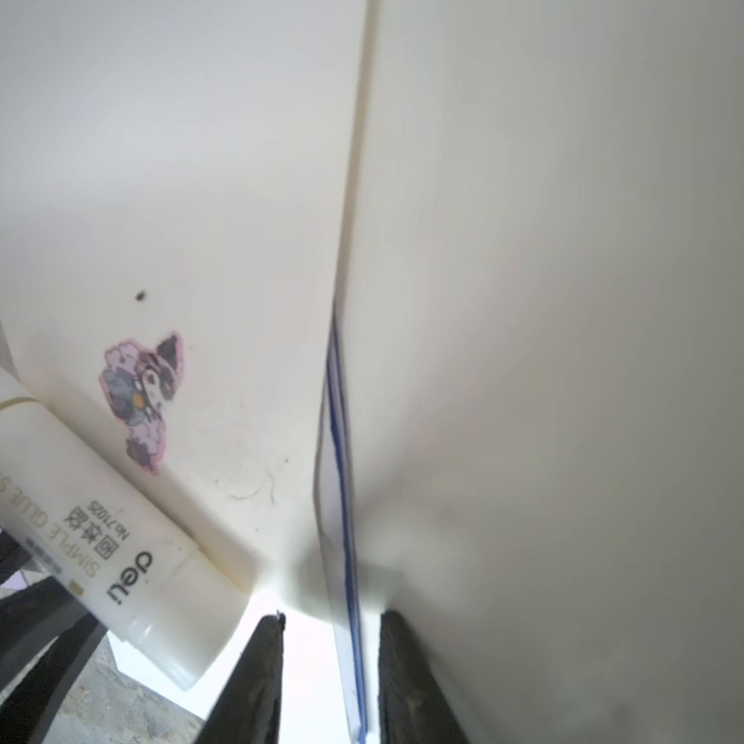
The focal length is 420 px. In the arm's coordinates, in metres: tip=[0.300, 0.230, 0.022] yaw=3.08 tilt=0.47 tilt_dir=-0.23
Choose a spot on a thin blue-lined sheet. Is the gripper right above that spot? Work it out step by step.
Thin blue-lined sheet: at (344, 516)
Going straight down, the gripper lands at: (332, 610)
Error right in the picture ≈ 0.003 m
Error up in the picture ≈ 0.027 m
Picture right, in the arm's axes = (cos(yaw), sin(yaw)) = (cos(3.08), sin(3.08)) = (-0.998, 0.062)
Picture up, in the arm's axes = (-sin(yaw), cos(yaw)) = (-0.062, -0.998)
Move = error right × picture right + error up × picture up = 0.003 × (-0.998, 0.062) + 0.027 × (-0.062, -0.998) = (-0.005, -0.027) m
Goal = tip + move = (0.300, 0.230) + (-0.005, -0.027) = (0.295, 0.203) m
Length of the move = √((-0.005)² + (-0.027)²) = 0.027 m
Lined up (within 0.02 m)? 0.027 ≥ 0.02, so no
